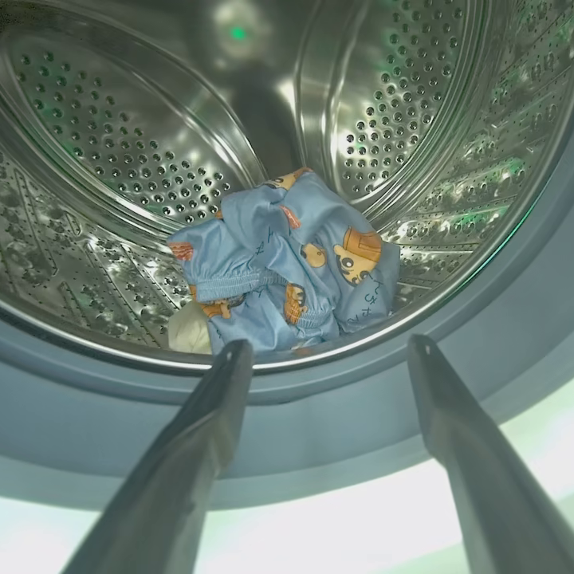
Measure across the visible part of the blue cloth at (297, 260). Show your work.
Physical size ≈ 14.2 cm
Opposite edges: (198, 301), (373, 229)
Size in the image = √((373 - 198)² + (301 - 229)²) = 189 px
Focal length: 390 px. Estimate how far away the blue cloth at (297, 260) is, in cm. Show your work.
Depth = focal length · physical size / size in the image = 390 · 14.2 / 189 = 29.3 cm
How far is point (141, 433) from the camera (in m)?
0.187
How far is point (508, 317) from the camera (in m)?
0.186
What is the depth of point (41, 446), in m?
0.154
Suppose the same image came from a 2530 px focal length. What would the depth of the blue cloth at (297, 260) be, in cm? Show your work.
Depth = focal length · physical size / size in the image = 2530 · 14.2 / 189 = 190.1 cm
